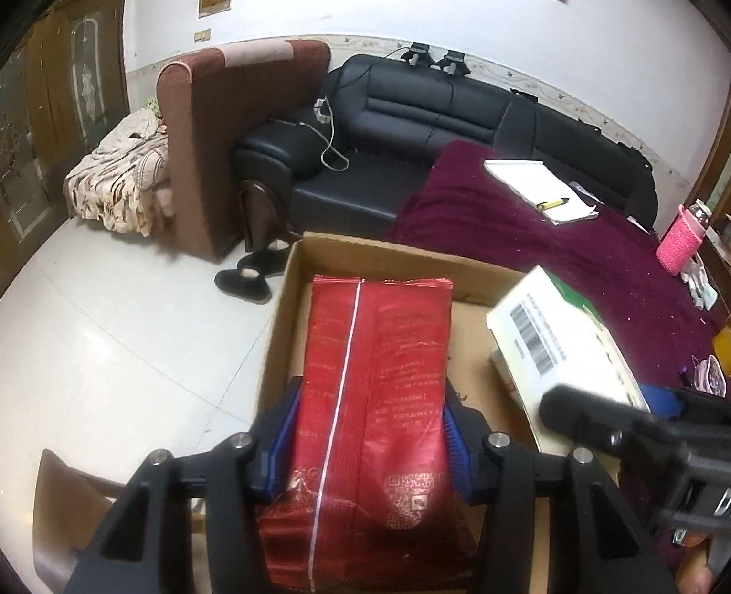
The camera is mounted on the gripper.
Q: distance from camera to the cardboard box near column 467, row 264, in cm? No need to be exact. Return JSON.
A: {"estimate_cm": 19}
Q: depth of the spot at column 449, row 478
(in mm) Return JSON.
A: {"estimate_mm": 80}
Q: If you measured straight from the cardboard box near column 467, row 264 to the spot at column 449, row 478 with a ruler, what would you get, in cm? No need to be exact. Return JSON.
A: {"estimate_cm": 15}
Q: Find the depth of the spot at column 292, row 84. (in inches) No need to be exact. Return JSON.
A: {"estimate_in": 42}
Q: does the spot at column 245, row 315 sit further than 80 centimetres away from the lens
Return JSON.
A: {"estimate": true}
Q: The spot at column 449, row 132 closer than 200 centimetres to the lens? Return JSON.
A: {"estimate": true}
